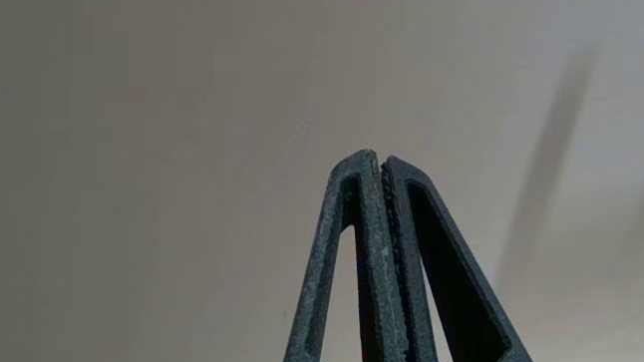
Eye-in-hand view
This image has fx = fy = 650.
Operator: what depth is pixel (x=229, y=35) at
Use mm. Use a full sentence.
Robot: The distance from the camera to pixel (x=229, y=35) is 489 millimeters.
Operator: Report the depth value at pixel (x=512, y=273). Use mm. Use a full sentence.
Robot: The camera depth at pixel (x=512, y=273) is 696 millimeters.
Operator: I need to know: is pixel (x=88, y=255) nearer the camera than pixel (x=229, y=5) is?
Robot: nope
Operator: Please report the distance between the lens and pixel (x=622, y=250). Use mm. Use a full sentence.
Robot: From the viewpoint of this photo, pixel (x=622, y=250) is 691 millimeters away.
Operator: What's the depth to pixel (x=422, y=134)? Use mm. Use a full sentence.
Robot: Pixel (x=422, y=134) is at a depth of 565 millimeters.
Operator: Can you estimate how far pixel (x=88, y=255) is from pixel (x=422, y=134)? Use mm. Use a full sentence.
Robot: The Euclidean distance from pixel (x=422, y=134) to pixel (x=88, y=255) measures 334 millimeters.
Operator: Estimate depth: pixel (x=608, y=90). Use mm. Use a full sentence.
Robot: Seen from the camera, pixel (x=608, y=90) lies at a depth of 557 millimeters.
